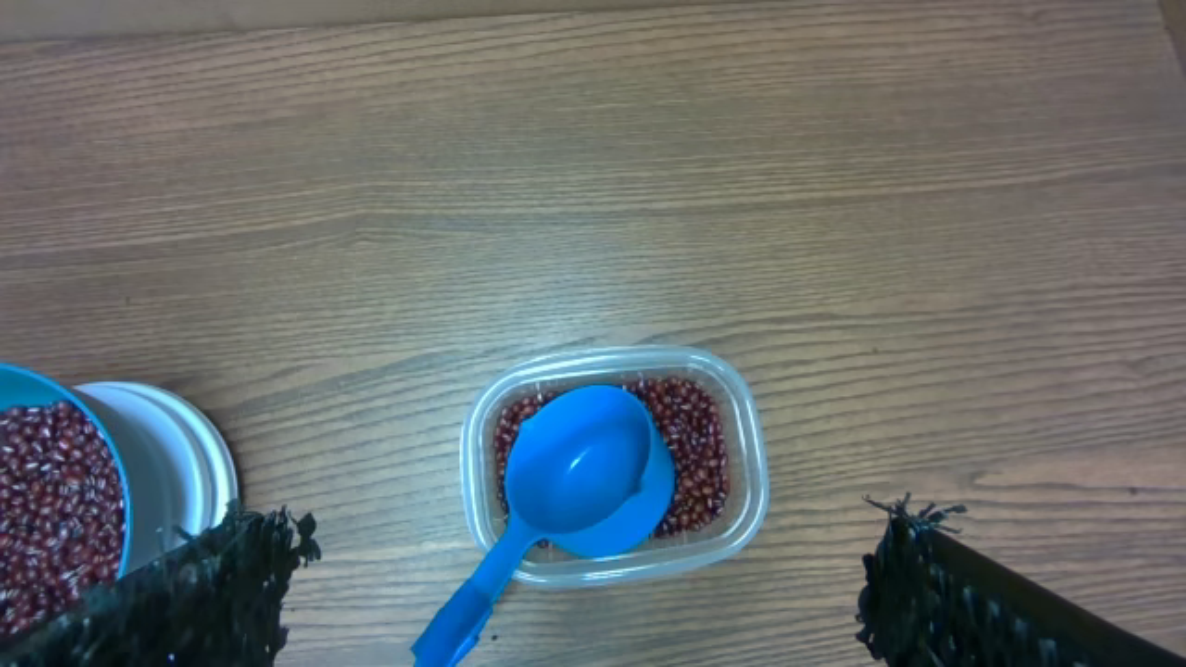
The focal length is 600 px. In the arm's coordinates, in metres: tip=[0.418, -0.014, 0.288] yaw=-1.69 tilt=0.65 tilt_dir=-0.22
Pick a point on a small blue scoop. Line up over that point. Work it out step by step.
Small blue scoop: pixel (590, 471)
Where the gripper would land: (557, 492)
Offset right in the image: about 0.015 m
Offset up in the image: about 0.010 m
Image right, in the arm's axes = (cos(yaw), sin(yaw)) = (cos(-1.69), sin(-1.69)) = (-0.119, -0.993)
Image up, in the arm's axes = (-sin(yaw), cos(yaw)) = (0.993, -0.119)
Move = offset right * image right + offset up * image up = 0.015 * (-0.119, -0.993) + 0.010 * (0.993, -0.119) = (0.008, -0.016) m
New position = tip + move = (0.418, -0.014) + (0.008, -0.016) = (0.426, -0.030) m
Length of the move = sqrt(0.008^2 + (-0.016)^2) = 0.018 m
Lined up before the move (within 0.02 m)? 0.018 < 0.02, so yes
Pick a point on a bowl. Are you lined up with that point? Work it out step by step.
Bowl: pixel (566, 371)
Where the gripper would land: (557, 492)
Offset right in the image: about 0.005 m
Offset up in the image: about 0.062 m
Image right, in the arm's axes = (cos(yaw), sin(yaw)) = (cos(-1.69), sin(-1.69)) = (-0.119, -0.993)
Image up, in the arm's axes = (-sin(yaw), cos(yaw)) = (0.993, -0.119)
Move = offset right * image right + offset up * image up = 0.005 * (-0.119, -0.993) + 0.062 * (0.993, -0.119) = (0.061, -0.012) m
New position = tip + move = (0.418, -0.014) + (0.061, -0.012) = (0.479, -0.026) m
Length of the move = sqrt(0.061^2 + (-0.012)^2) = 0.062 m
Lined up (within 0.02 m)? 0.062 >= 0.02, so no
